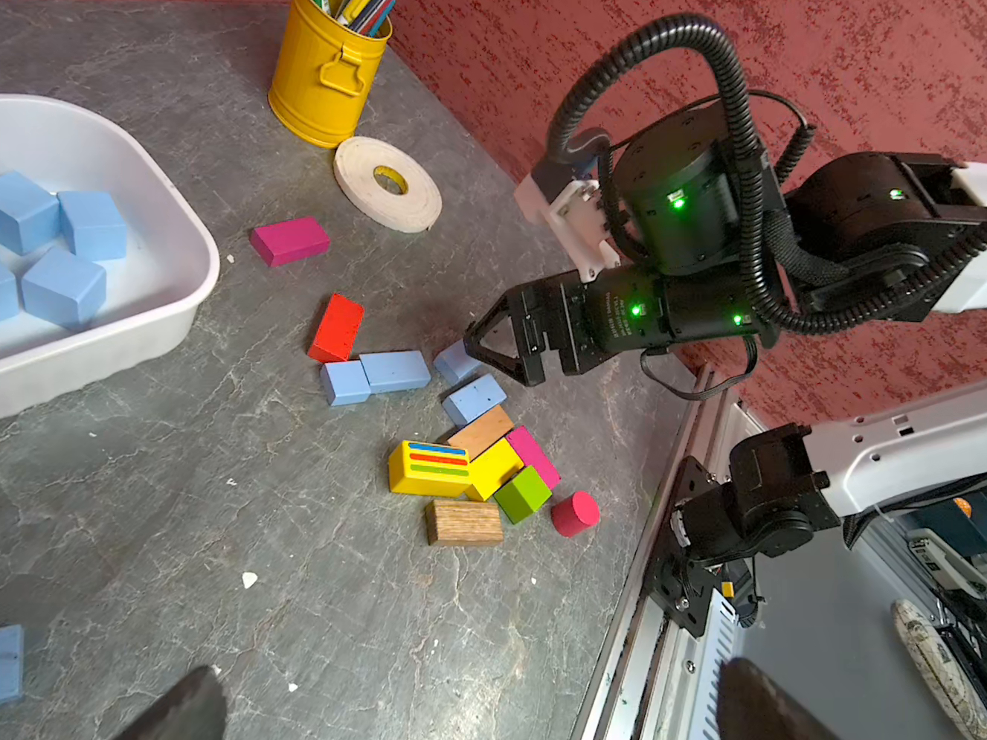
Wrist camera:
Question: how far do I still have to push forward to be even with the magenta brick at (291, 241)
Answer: About 14.9 inches.

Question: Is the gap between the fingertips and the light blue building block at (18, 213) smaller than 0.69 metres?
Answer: Yes.

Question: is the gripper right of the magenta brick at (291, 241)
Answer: Yes.

